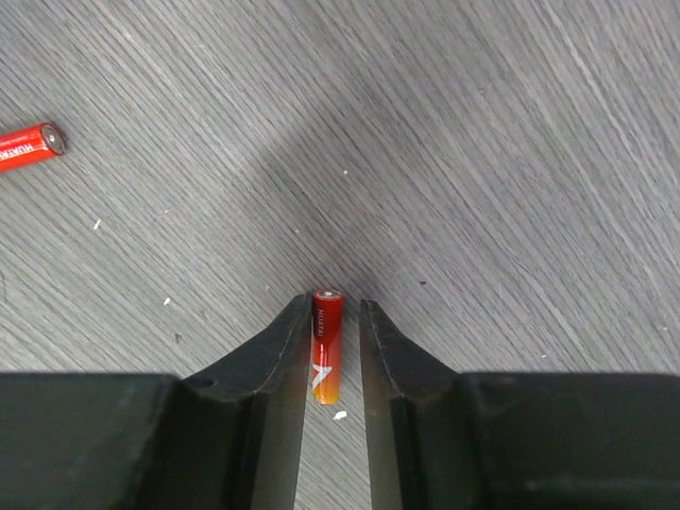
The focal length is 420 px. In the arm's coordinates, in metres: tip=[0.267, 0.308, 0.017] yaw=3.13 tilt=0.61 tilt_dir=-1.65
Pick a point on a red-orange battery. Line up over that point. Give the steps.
Red-orange battery: pixel (29, 146)
Spot straight below the gripper: (333, 304)
Gap right in the image ≈ -0.091 m
Gap up in the image ≈ 0.055 m
Image right, in the arm's axes = (cos(yaw), sin(yaw)) = (cos(3.13), sin(3.13)) = (-1.000, 0.012)
Image up, in the arm's axes = (-sin(yaw), cos(yaw)) = (-0.012, -1.000)
Move = gap right × image right + gap up × image up = -0.091 × (-1.000, 0.012) + 0.055 × (-0.012, -1.000) = (0.090, -0.056) m
New position = tip + move = (0.267, 0.308) + (0.090, -0.056) = (0.357, 0.252) m
Distance to move = √(0.090² + (-0.056)²) = 0.106 m
Lined up before the move (within 0.02 m)? 0.106 ≥ 0.02, so no
